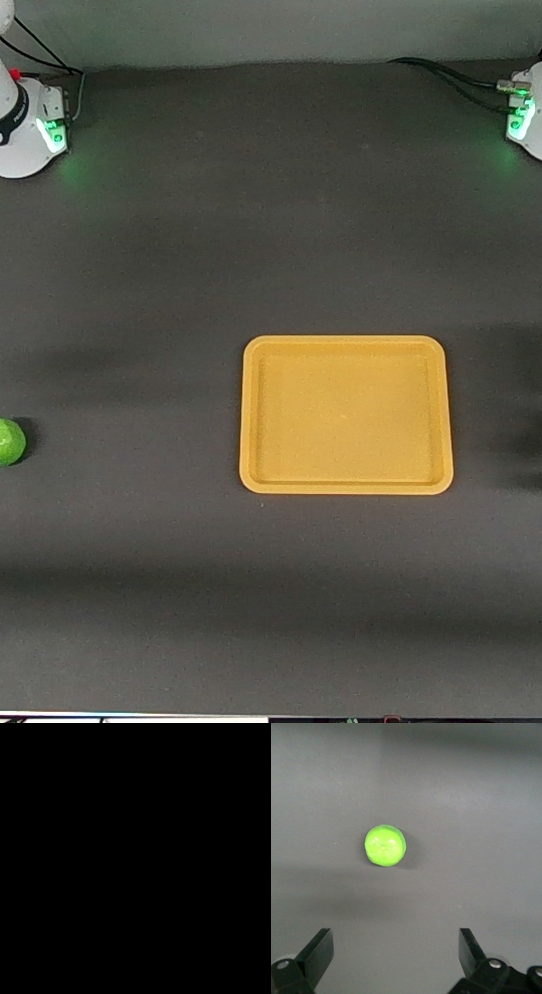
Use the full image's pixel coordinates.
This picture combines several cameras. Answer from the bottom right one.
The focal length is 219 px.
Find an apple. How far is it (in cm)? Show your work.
Pixel: (385, 845)
Endpoints: (364, 845), (406, 845)
Apparent span = 406 − 364 = 42 px
Real span ≈ 7.3 cm
Distance = focal length × real span ÷ apparent span = 219 × 7.3 ÷ 42 = 38.1 cm
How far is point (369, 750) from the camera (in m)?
0.412
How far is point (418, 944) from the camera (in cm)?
47.4
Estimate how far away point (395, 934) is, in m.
0.470
